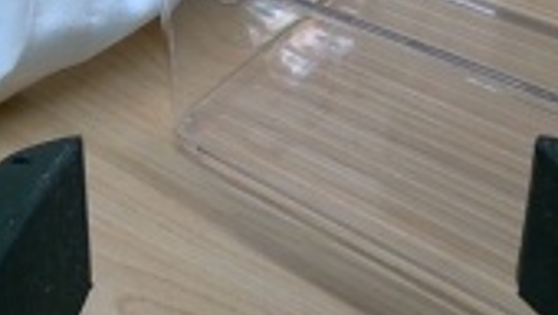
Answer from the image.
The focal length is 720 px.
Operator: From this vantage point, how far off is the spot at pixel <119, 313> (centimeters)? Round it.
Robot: 20 centimeters.
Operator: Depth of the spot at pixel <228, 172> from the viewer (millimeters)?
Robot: 239 millimeters.
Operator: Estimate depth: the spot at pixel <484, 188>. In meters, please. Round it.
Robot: 0.24 meters.
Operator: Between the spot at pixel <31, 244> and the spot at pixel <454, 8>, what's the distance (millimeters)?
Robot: 268 millimeters.
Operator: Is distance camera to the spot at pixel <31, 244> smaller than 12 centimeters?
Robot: Yes.
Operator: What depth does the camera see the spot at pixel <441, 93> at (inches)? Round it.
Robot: 11 inches.
